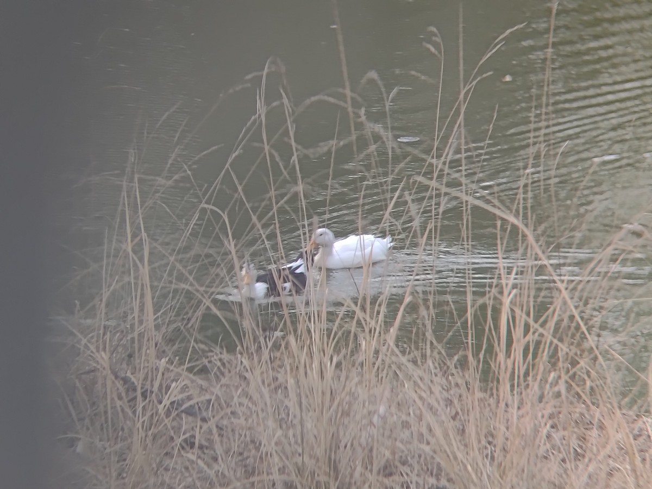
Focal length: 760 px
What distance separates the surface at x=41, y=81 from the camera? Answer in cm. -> The z-distance from the camera to the surface at x=41, y=81 is 442cm.
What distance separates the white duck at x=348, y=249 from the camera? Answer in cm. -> The z-distance from the camera to the white duck at x=348, y=249 is 424cm.
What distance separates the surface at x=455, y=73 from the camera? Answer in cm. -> The z-distance from the camera to the surface at x=455, y=73 is 435cm.
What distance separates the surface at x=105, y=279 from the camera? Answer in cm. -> The z-distance from the camera to the surface at x=105, y=279 is 449cm.
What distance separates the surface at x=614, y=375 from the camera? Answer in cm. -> The z-distance from the camera to the surface at x=614, y=375 is 413cm.
